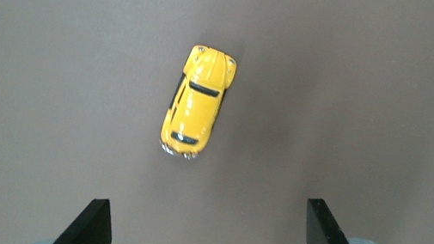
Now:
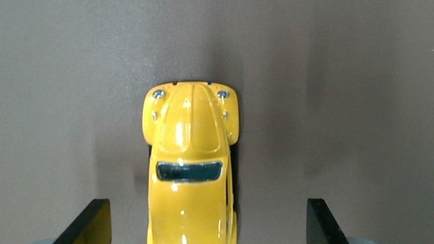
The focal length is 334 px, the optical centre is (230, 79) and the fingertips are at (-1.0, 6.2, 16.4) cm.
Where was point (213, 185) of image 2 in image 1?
[213, 99]
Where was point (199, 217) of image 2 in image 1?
[199, 110]
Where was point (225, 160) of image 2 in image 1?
[221, 92]
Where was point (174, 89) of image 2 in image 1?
[208, 50]
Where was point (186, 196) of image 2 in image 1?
[197, 98]
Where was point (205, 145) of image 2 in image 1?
[214, 81]
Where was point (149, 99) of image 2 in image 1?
[195, 49]
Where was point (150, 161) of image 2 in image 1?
[185, 79]
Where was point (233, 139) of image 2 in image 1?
[227, 85]
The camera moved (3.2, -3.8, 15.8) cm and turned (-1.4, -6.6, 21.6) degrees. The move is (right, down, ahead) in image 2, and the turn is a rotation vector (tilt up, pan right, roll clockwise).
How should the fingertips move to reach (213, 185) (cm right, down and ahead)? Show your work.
In image 1: (213, 99)
Lens distortion: small
Corrected for the turn = (213, 99) rotated by (1.4, 6.6, -21.6) degrees = (258, 89)
Shift in y = 89 - 185 = -96 px
Pixels from centre = 89 - 79 = 10 px
Depth = (focal length × move down - pixels from centre × move ahead) / shift = (334 × (-3.8) - 10 × 15.8) / (-96) = (-1269.2 - 158) / (-96) = -1427.2 / (-96) = 14.9 cm
Right of the camera = (x - centre x) × depth / focal length = (213 - 230) × 14.9 / 334 = -0.8 cm
Down from the camera = (y - centre y) × depth / focal length = (185 - 79) × 14.9 / 334 = 4.7 cm
From the fingertips = (right, down, depth) - fingertips = (-0.8, 4.7, 14.9) - (-1.0, 6.2, 16.4) = (0.2, -1.5, -1.5) cm
Between the fingers? maybe
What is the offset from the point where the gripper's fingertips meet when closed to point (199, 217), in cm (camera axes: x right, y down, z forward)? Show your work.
In image 1: (199, 110)
Lens distortion: small
Corrected for the turn = (199, 110) rotated by (1.4, 6.6, -21.6) degrees = (249, 104)
Shift in y = 104 - 217 = -113 px
Pixels from centre = 104 - 79 = 25 px
Depth = (focal length × move down - pixels from centre × move ahead) / shift = (334 × (-3.8) - 25 × 15.8) / (-113) = (-1269.2 - 395) / (-113) = -1664.2 / (-113) = 14.7 cm
Right of the camera = (x - centre x) × depth / focal length = (199 - 230) × 14.7 / 334 = -1.4 cm
Down from the camera = (y - centre y) × depth / focal length = (217 - 79) × 14.7 / 334 = 6.1 cm
From the fingertips = (right, down, depth) - fingertips = (-1.4, 6.1, 14.7) - (-1.0, 6.2, 16.4) = (-0.4, -0.1, -1.7) cm
Between the fingers? yes
